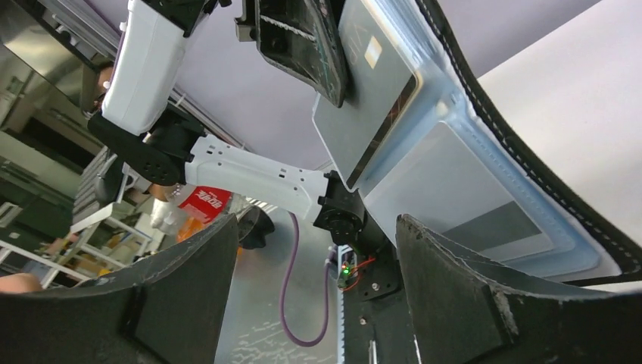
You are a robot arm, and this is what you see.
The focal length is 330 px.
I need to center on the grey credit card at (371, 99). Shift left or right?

My answer: right.

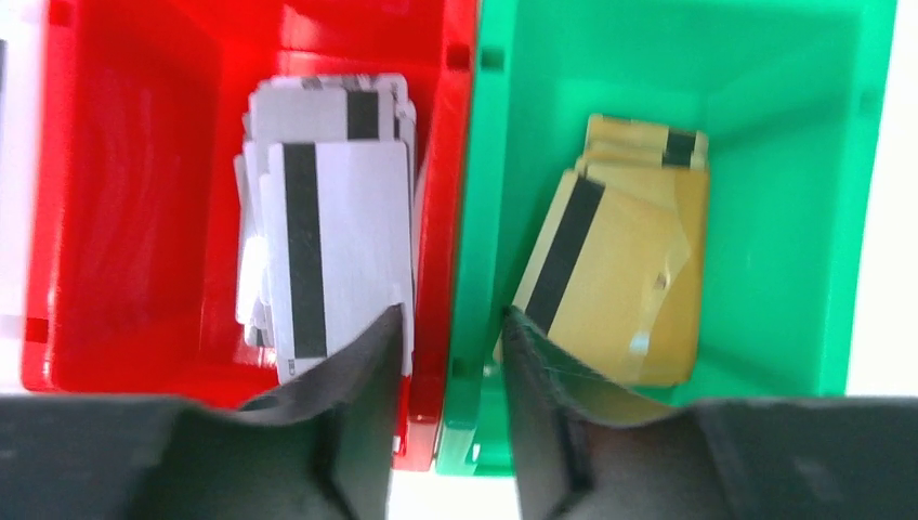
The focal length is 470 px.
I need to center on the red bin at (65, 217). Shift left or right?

My answer: left.

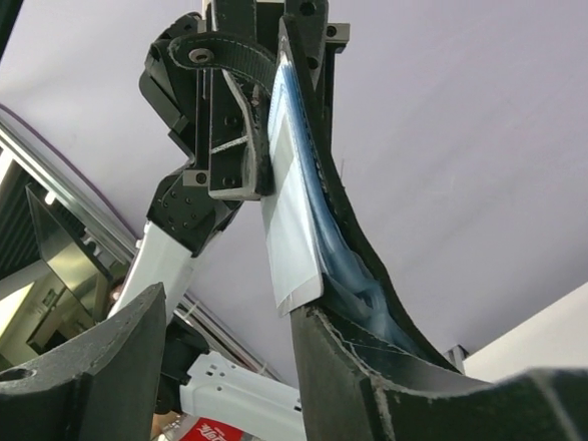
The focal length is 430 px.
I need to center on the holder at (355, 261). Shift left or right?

My answer: right.

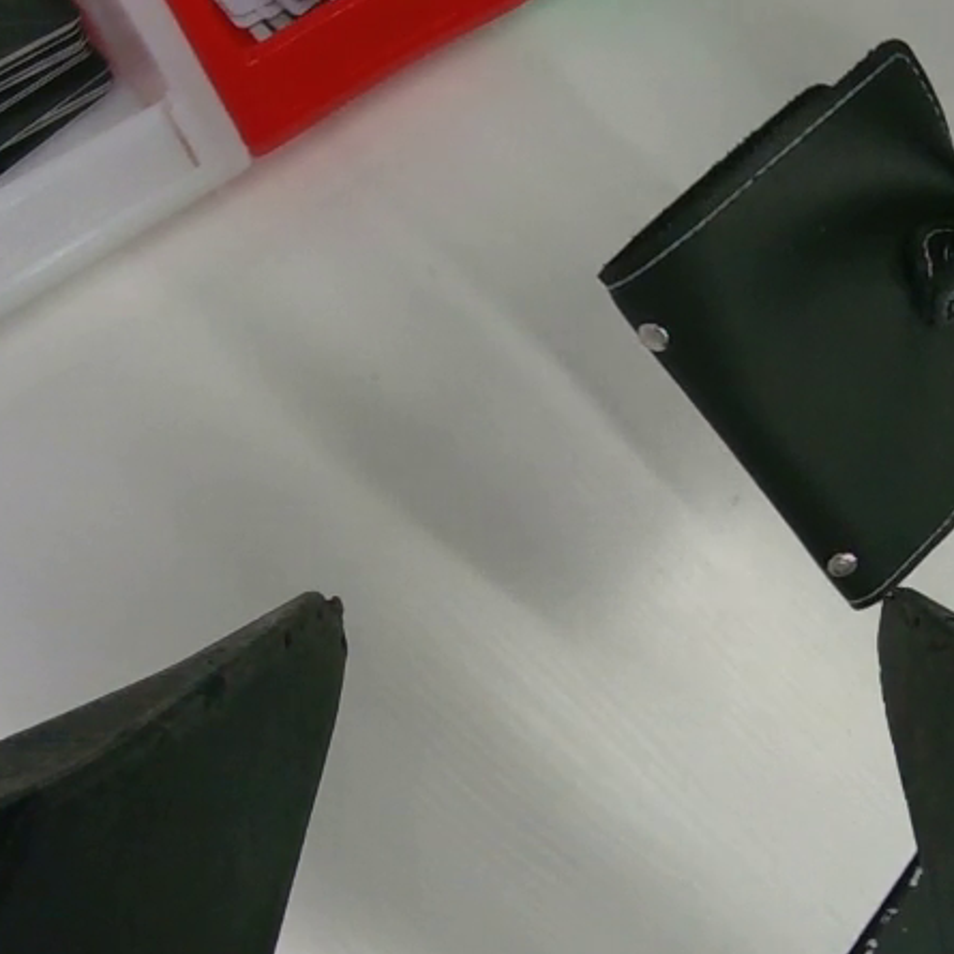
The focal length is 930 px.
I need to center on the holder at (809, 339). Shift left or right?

My answer: right.

